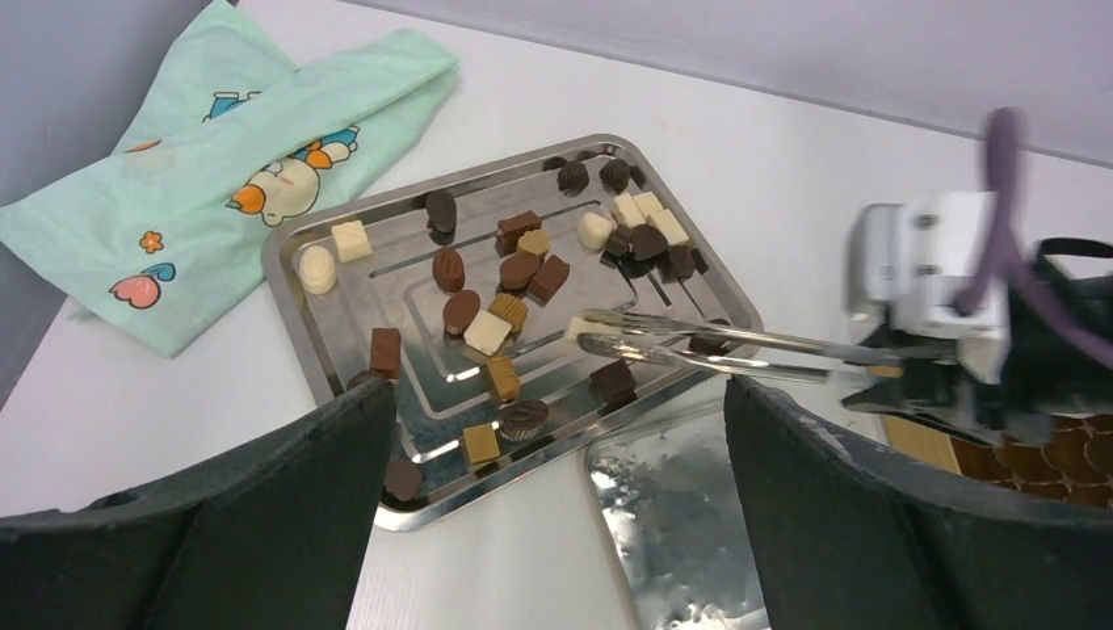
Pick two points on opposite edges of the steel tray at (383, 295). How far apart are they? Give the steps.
Real span ~ 34.5 cm
Opposite edges: (312, 394), (684, 212)
Span in the image = sqrt((684 - 312)**2 + (394 - 212)**2) = 414 px
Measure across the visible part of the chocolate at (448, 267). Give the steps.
Real span ~ 3.5 cm
Opposite edges: (448, 248), (448, 292)
Span in the image = 292 - 248 = 44 px
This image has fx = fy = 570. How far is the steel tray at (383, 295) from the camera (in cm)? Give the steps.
Distance = focal length * real span / span in the image = 570 * 34.5 / 414 = 47.5 cm
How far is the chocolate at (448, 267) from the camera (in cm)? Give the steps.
Distance = focal length * real span / span in the image = 570 * 3.5 / 44 = 45.3 cm
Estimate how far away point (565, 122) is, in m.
0.56
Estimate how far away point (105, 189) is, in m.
0.40
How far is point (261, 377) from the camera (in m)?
0.39
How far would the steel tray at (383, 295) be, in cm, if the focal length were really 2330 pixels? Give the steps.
Distance = focal length * real span / span in the image = 2330 * 34.5 / 414 = 194.2 cm
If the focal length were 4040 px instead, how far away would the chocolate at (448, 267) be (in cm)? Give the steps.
Distance = focal length * real span / span in the image = 4040 * 3.5 / 44 = 321.4 cm
